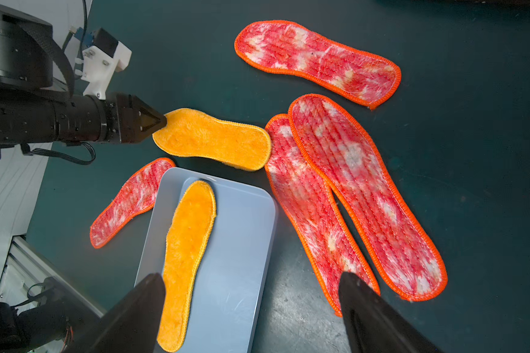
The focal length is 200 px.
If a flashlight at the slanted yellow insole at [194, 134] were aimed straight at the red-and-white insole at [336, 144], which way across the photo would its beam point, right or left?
right
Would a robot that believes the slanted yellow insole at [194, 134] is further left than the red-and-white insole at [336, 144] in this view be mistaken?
no
